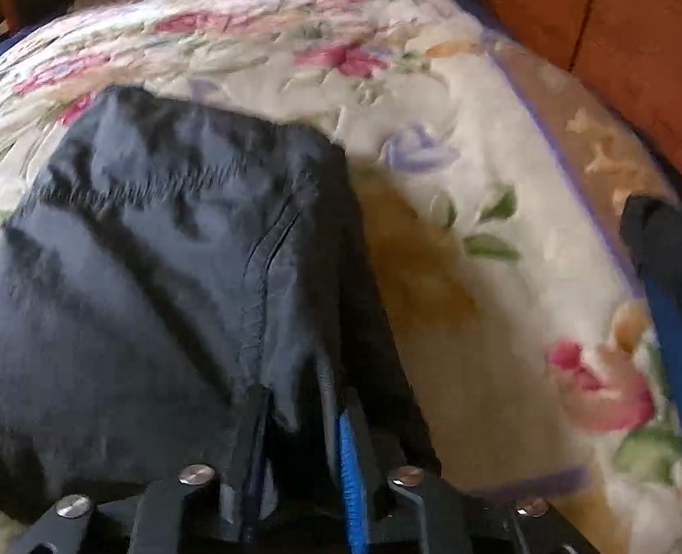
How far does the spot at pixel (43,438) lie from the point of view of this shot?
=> 14 centimetres
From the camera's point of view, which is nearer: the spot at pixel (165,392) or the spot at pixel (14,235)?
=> The spot at pixel (165,392)
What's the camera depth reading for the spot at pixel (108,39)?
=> 74 centimetres
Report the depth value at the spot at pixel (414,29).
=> 71 centimetres
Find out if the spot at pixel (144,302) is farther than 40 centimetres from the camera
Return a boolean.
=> False
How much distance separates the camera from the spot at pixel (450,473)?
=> 22 centimetres
